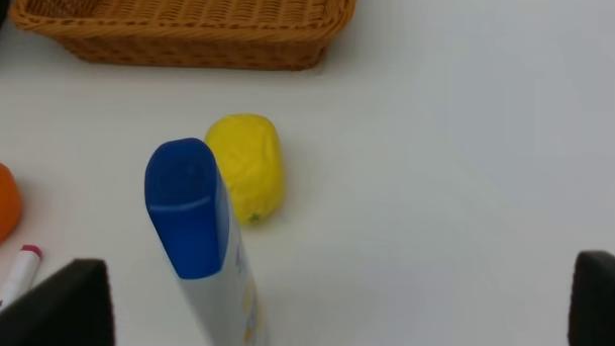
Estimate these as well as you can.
If this were one lens of a stereo pair, which would show the smaller disparity between left and right images: the lemon or the blue-capped bottle @ (187, 195)? the lemon
Relative to the gripper, which way, right or left in the camera view, is the lemon's sideways misalignment? left
Switching sharp focus from the blue-capped bottle @ (187, 195) to the lemon, should the focus distance move farther or nearer? farther
Which side, right or left, should the arm veer to avoid clipping the blue-capped bottle @ (187, 195)? right
Coming at the lemon from the side opposite the gripper: is that from the left or right in the image? left
